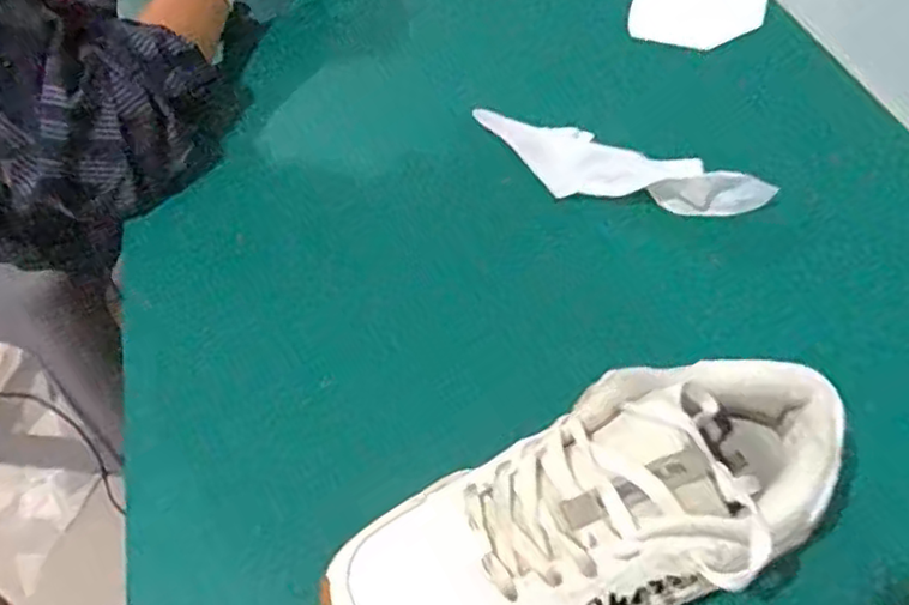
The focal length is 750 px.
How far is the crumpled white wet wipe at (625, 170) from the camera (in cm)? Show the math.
Endpoints: (482, 127), (779, 191)
True span ≈ 22.4 cm
Span in pixels = √((779 - 482)² + (191 - 127)²) = 304 px
Depth = focal length × true span / span in pixels = 750 × 22.4 / 304 = 55.3 cm
